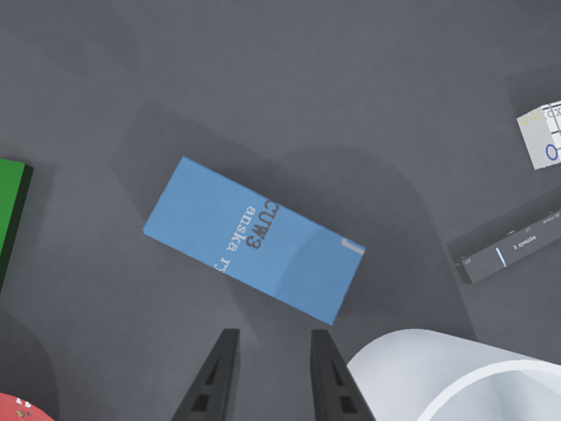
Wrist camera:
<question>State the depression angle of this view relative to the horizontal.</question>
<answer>79 degrees</answer>
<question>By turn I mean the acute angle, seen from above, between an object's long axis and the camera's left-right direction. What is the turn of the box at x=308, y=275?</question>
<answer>26 degrees</answer>
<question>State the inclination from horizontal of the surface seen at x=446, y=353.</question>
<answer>89 degrees</answer>
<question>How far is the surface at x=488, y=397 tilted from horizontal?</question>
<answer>0 degrees</answer>
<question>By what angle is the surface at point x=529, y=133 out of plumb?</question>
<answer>0 degrees</answer>
